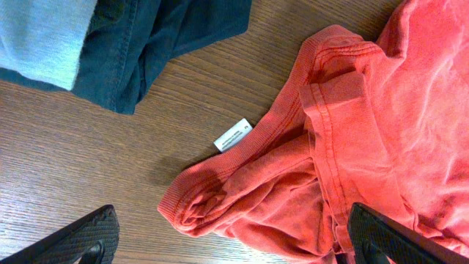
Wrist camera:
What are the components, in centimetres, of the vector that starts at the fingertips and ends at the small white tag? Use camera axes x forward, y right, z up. (10.5, 0.6, 3.7)
